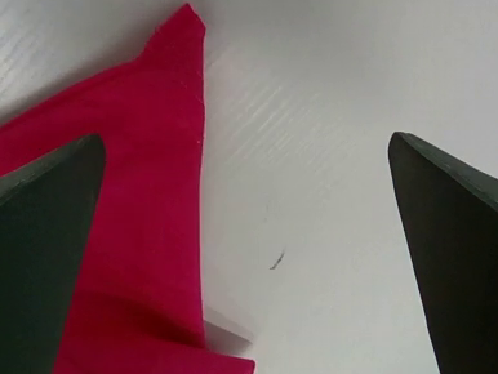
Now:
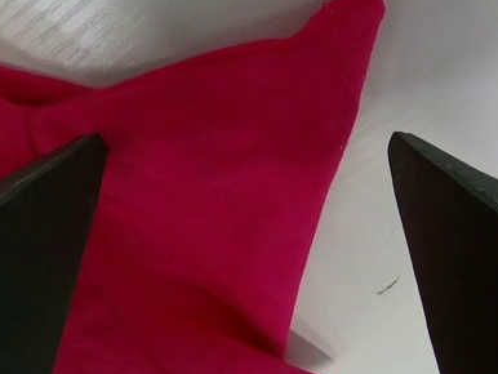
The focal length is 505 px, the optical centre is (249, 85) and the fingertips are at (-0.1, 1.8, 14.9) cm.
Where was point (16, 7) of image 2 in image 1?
out of view
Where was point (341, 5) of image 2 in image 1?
[168, 29]
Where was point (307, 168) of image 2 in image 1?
[176, 166]
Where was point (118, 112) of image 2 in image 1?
[5, 146]
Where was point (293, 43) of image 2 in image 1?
[138, 64]
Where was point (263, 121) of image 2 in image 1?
[127, 131]
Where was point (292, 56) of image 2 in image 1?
[137, 75]
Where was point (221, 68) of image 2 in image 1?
[84, 95]
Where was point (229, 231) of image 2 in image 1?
[120, 231]
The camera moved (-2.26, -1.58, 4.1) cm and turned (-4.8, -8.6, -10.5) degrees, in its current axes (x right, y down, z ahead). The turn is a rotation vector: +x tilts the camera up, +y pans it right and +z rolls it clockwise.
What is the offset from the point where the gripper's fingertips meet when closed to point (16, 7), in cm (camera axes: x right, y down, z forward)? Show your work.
Same point in image 1: out of view, so can't triangulate
Depth: about 15.0 cm
Right of the camera = (x - centre x) * depth / focal length = (16 - 249) * 15.0 / 505 = -6.9 cm
Down from the camera = (y - centre y) * depth / focal length = (7 - 85) * 15.0 / 505 = -2.3 cm
From the fingertips = (right, down, depth) - fingertips = (-6.9, -2.3, 15.0) - (-0.1, 1.8, 14.9) = (-6.8, -4.1, 0.1) cm
Between the fingers? no
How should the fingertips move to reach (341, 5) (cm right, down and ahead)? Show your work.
Same point in image 1: (168, 29)
Lens distortion: small
With the camera's turn undone = (168, 29) rotated by (4.8, 8.6, 10.5) degrees = (259, -20)
Disparity in x = 259 - 341 = -82 px
Pixels from centre = 259 - 249 = 10 px
Depth = (focal length * move right - pixels from centre * move ahead) / disparity = (505 * (-2.26) - 10 * 4.1) / (-82) = (-1141.3 - 41) / (-82) = -1182.3 / (-82) = 14.4 cm
Right of the camera = (x - centre x) * depth / focal length = (341 - 249) * 14.4 / 505 = 2.6 cm
Down from the camera = (y - centre y) * depth / focal length = (5 - 85) * 14.4 / 505 = -2.3 cm
From the fingertips = (right, down, depth) - fingertips = (2.6, -2.3, 14.4) - (-0.1, 1.8, 14.9) = (2.7, -4.1, -0.5) cm
Between the fingers? no
